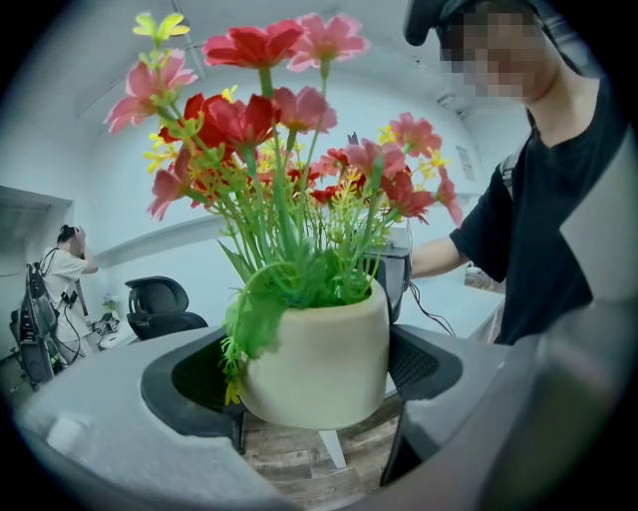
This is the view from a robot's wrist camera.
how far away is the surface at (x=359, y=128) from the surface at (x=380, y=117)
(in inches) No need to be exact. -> Close to 15 in.
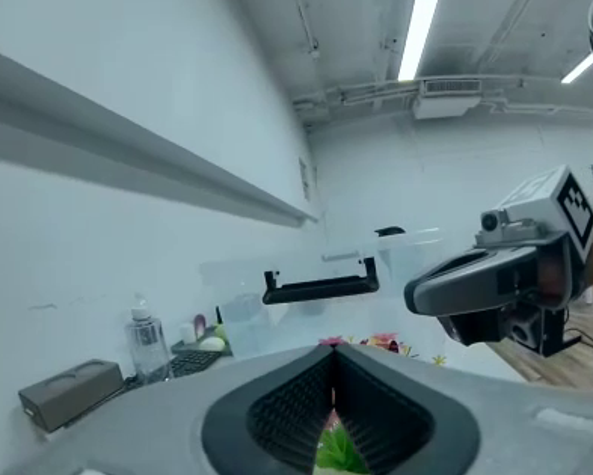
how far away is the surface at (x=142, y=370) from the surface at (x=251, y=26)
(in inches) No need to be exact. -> Close to 99 in.
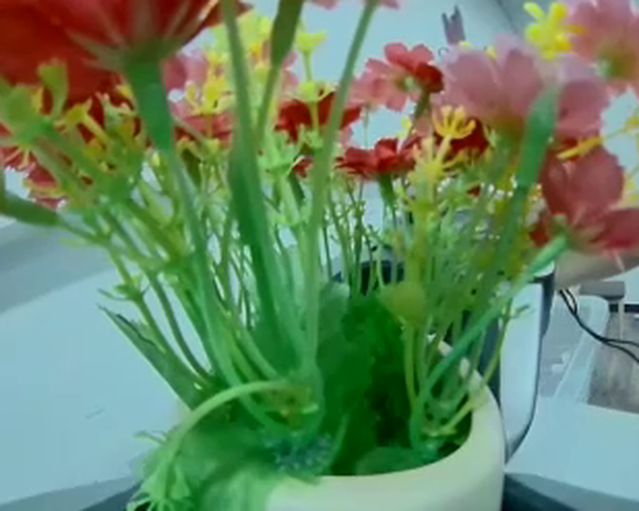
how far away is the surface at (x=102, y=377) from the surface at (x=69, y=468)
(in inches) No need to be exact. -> Close to 12 in.
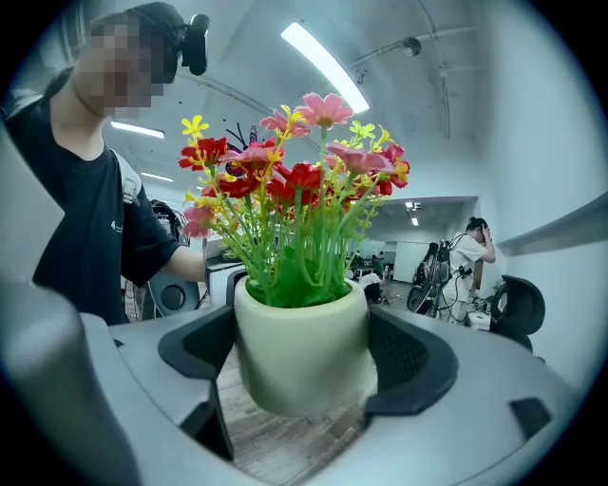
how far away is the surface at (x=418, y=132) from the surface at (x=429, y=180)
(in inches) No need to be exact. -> Close to 36 in.
